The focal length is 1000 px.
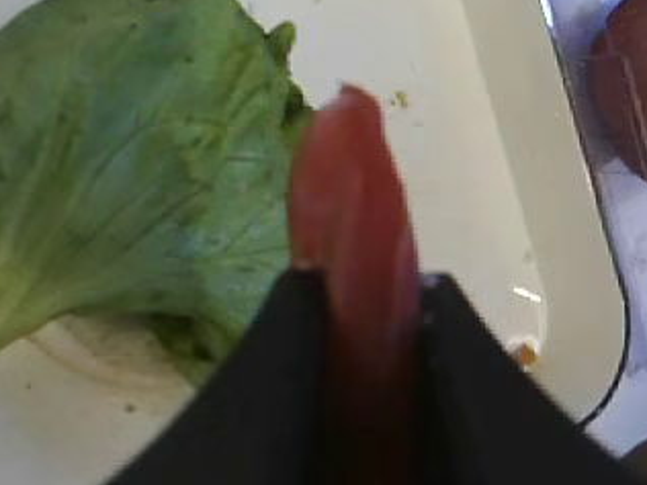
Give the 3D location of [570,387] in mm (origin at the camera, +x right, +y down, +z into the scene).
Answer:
(75, 44, 312)

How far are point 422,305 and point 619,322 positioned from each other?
21.6 centimetres

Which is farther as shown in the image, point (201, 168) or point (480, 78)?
point (480, 78)

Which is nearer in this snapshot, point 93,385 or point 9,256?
point 9,256

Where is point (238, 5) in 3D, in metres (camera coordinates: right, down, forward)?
(-0.021, -0.058, 0.240)

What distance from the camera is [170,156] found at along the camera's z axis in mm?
224

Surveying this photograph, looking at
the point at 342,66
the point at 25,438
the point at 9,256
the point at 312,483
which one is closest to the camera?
the point at 312,483

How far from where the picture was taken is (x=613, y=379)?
0.31 m

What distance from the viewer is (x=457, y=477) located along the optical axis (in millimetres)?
77

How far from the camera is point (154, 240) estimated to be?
0.22m

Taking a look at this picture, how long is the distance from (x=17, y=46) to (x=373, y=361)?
14.0cm

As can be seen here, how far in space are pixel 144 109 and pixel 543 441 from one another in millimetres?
159

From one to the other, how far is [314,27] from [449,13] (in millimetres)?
49

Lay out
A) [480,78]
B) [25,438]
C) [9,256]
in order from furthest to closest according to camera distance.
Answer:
[480,78]
[25,438]
[9,256]

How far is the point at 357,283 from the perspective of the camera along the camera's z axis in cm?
10.6

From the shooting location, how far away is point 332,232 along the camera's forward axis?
109mm

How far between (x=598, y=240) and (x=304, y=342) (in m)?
0.22

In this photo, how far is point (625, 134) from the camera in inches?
12.02

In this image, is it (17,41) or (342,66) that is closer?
(17,41)

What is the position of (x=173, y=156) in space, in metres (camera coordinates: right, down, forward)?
(-0.033, -0.019, 0.224)

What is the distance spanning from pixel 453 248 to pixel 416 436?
0.20m

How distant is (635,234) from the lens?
12.07 inches

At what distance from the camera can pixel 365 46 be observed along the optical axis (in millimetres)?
278
